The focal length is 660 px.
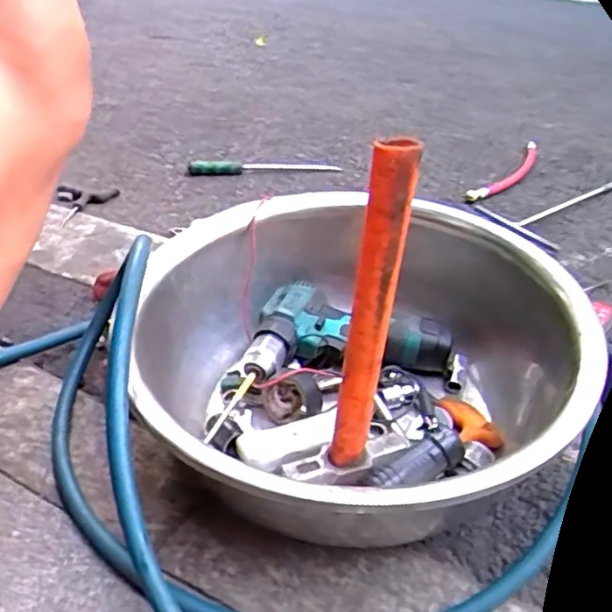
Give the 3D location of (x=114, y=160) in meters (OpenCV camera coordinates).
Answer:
(-0.343, -0.260, 1.182)

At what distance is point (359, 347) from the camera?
1.621 ft

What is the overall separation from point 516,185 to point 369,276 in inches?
29.13

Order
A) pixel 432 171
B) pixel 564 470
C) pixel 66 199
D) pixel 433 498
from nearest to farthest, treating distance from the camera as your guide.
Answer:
pixel 433 498 < pixel 564 470 < pixel 66 199 < pixel 432 171

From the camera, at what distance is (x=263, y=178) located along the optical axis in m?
1.142

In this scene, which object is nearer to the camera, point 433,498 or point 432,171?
point 433,498

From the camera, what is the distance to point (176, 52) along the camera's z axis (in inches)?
70.48

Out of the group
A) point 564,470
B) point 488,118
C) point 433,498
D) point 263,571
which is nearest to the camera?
point 433,498

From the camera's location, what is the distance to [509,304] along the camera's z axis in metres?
0.718

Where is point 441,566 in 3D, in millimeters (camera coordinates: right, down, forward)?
(112, 215, 546)

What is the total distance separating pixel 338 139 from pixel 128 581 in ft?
3.136

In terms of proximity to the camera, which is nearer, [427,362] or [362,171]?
[427,362]

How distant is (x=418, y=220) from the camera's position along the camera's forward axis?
2.388 feet

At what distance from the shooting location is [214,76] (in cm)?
162.8

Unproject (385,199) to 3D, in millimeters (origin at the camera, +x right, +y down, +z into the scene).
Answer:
(52, -70, 430)

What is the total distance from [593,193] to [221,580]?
89.2 centimetres

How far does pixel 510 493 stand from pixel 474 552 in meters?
0.067

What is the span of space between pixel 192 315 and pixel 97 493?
0.672 ft

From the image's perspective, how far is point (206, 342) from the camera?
2.341 feet

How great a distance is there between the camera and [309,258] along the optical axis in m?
0.770

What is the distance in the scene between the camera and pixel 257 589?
0.520m

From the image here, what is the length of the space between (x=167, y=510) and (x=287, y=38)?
1.666 m

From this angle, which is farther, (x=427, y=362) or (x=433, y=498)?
(x=427, y=362)
